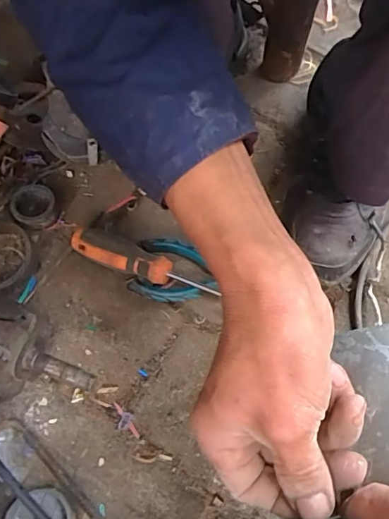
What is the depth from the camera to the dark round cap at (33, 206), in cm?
50.4
